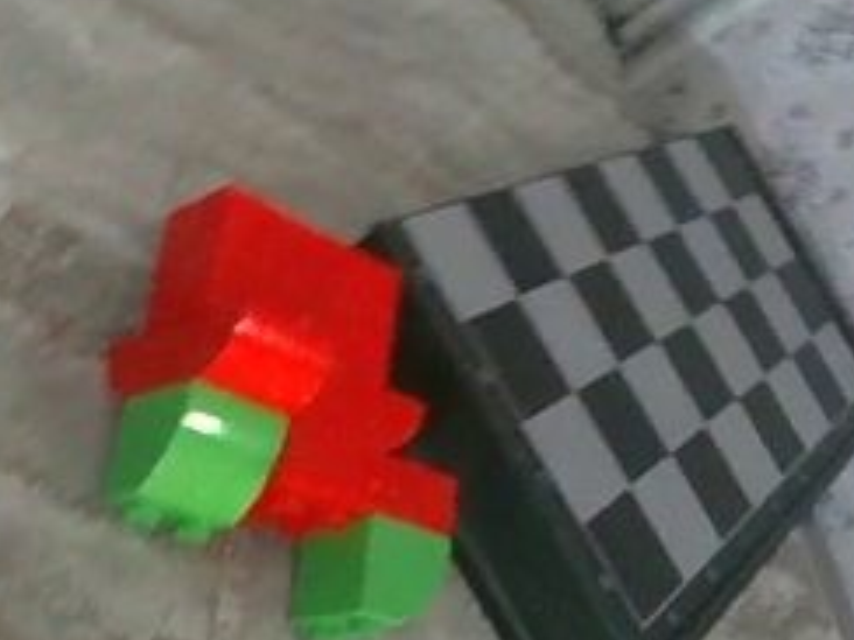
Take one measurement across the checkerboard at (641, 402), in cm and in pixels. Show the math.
Physical size ≈ 18.3 cm
Opposite edges: (542, 177), (728, 600)
Apparent size = √((728 - 542)² + (600 - 177)²) = 462 px
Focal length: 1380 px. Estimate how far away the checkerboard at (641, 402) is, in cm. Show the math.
Depth = focal length × physical size / apparent size = 1380 × 18.3 / 462 = 54.7 cm
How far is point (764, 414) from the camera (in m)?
0.622
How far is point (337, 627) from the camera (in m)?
0.393
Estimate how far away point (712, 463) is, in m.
0.559
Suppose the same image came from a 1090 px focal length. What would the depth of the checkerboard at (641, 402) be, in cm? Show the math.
Depth = focal length × physical size / apparent size = 1090 × 18.3 / 462 = 43.2 cm
